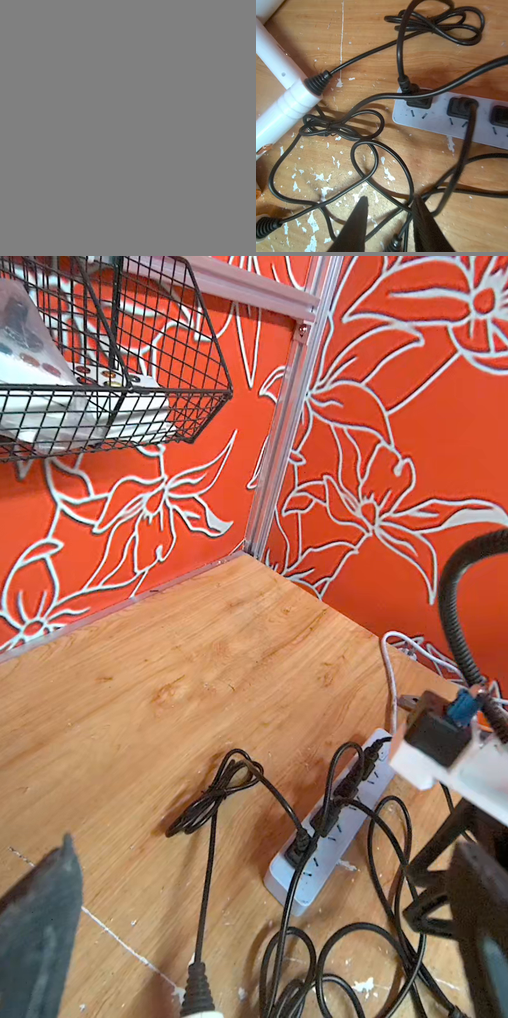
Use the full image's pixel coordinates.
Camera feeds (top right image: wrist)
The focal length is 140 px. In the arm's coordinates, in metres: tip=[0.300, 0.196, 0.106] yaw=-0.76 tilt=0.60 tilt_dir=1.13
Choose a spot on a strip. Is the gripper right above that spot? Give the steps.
Strip: at (438, 122)
Spot straight below the gripper: (405, 173)
Error right in the picture ≈ 0.039 m
Error up in the picture ≈ 0.058 m
Picture right, in the arm's axes = (cos(yaw), sin(yaw)) = (cos(-0.76), sin(-0.76)) = (0.725, -0.689)
Picture up, in the arm's axes = (-sin(yaw), cos(yaw)) = (0.689, 0.725)
Move = error right × picture right + error up × picture up = 0.039 × (0.725, -0.689) + 0.058 × (0.689, 0.725) = (0.068, 0.015) m
Target = tip + move = (0.300, 0.196) + (0.068, 0.015) = (0.368, 0.211) m
Length of the move = √(0.068² + 0.015²) = 0.070 m
Lined up (within 0.02 m)? 0.070 ≥ 0.02, so no
